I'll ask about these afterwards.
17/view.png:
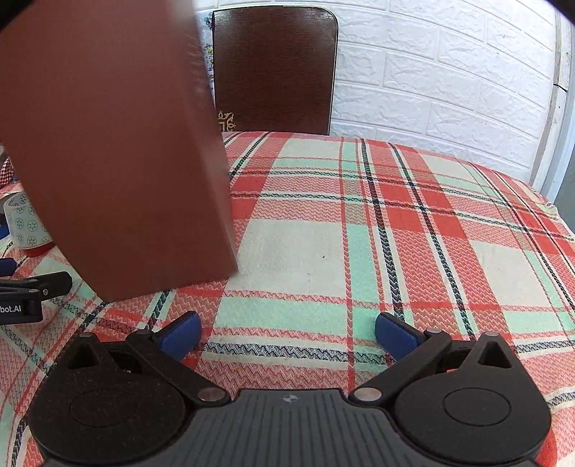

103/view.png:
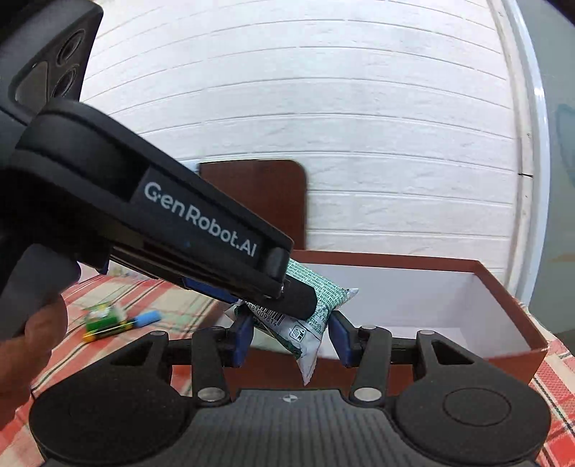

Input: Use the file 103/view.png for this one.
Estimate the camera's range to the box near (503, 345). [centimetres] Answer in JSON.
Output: {"value_cm": 18.8}
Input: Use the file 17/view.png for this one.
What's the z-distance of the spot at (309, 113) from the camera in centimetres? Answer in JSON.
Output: {"value_cm": 40.7}
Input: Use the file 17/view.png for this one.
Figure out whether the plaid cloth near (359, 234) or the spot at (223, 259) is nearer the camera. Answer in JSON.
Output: {"value": "spot at (223, 259)"}
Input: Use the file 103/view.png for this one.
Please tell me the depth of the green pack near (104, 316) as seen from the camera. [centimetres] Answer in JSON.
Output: {"value_cm": 33.1}
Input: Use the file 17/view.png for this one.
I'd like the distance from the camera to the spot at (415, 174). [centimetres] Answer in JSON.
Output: {"value_cm": 29.7}
